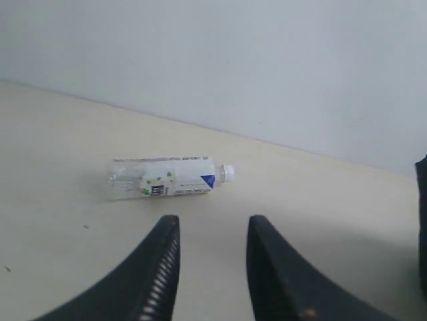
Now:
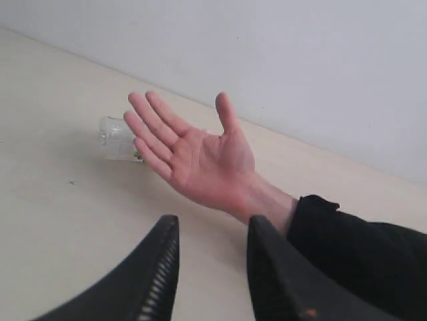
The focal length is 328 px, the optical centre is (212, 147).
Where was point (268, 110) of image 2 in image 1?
[265, 125]
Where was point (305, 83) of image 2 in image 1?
[296, 96]
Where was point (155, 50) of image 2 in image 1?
[150, 83]
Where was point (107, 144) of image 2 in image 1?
[114, 186]
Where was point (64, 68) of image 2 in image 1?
[67, 112]
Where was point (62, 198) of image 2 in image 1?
[78, 245]
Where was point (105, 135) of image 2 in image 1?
[112, 177]
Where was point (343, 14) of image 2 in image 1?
[322, 28]
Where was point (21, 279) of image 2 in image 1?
out of view
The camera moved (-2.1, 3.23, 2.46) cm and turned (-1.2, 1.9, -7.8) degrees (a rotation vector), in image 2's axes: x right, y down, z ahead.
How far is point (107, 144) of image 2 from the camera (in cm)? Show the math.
Match in image 1: (114, 186)
Lens distortion: small
Without the rotation = (114, 186) rotated by (1.2, -1.9, 7.8) degrees = (98, 165)
Parallax in y = 165 - 144 = 21 px
Pixels from centre = 165 - 147 = 18 px
Depth = (focal length * move down - pixels from centre * move ahead) / parallax = (328 * 3.23 - 18 * 2.46) / 21 = (1059.44 - 44.28) / 21 = 1015.16 / 21 = 48.3 cm
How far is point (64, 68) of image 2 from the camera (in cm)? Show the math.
Match in image 1: (67, 112)
Lens distortion: small
Without the rotation = (67, 112) rotated by (1.2, -1.9, 7.8) degrees = (60, 84)
Parallax in y = 84 - 68 = 16 px
Pixels from centre = 84 - 147 = -63 px
Depth = (focal length * move down - pixels from centre * move ahead) / parallax = (328 * 3.23 - (-63) * 2.46) / 16 = (1059.44 - (-154.98)) / 16 = 1214.42 / 16 = 75.9 cm
